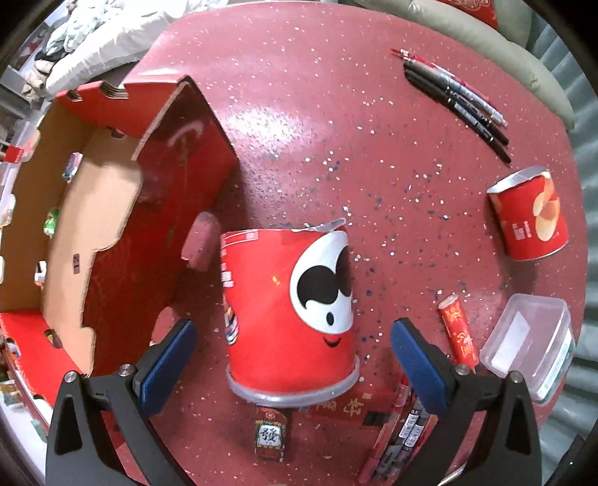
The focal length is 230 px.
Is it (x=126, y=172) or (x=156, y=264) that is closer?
(x=156, y=264)

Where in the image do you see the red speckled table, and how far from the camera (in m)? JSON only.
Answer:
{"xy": [299, 112], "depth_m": 0.187}

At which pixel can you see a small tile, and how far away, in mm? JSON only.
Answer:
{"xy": [270, 435], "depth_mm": 144}

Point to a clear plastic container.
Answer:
(530, 336)

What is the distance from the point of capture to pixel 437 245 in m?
0.17

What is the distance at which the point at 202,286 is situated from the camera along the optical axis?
0.600 ft

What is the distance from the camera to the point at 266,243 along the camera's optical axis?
104 mm

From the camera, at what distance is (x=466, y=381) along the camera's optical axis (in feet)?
0.18

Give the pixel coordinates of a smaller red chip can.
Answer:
[530, 213]

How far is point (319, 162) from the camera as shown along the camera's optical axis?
182 mm

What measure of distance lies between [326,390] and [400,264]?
0.12m

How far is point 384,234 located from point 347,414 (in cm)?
15.8

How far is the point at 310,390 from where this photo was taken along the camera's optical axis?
3.88 inches

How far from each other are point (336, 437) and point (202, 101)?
0.28 m

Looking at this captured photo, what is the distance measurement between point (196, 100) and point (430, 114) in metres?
0.22

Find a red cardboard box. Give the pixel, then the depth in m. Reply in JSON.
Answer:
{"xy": [112, 209], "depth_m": 0.193}

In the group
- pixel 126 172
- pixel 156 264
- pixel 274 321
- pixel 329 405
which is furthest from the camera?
pixel 126 172

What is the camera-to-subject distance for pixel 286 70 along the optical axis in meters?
0.19

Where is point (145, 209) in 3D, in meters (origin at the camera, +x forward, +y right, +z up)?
(0.104, -0.080, 0.024)

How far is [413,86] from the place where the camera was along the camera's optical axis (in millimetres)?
179

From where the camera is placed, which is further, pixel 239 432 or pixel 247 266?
pixel 239 432

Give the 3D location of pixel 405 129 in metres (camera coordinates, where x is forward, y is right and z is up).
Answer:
(0.178, 0.107, 0.121)

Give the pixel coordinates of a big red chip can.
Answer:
(290, 310)
